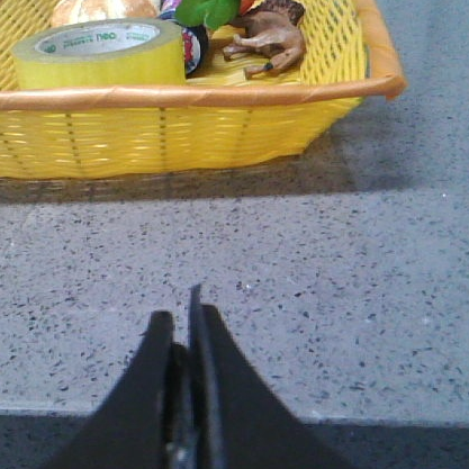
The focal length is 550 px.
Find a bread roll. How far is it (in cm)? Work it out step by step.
Position in the image: (129, 1)
Edge pixels: (53, 11), (160, 0)
Size in the image = sqrt((160 - 53)^2 + (11 - 0)^2) = 108 px
True size ≈ 9.4 cm
Distance from the camera = focal length * true size / size in the image = 550 * 9.4 / 108 = 47.9 cm
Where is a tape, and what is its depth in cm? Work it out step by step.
Position in the image: (132, 50)
Edge pixels: (12, 56), (182, 50)
Size in the image = sqrt((182 - 12)^2 + (56 - 50)^2) = 170 px
True size ≈ 10.6 cm
Distance from the camera = focal length * true size / size in the image = 550 * 10.6 / 170 = 34.3 cm
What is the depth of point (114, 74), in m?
0.323
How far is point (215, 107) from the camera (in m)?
0.266
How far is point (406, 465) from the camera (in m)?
0.179
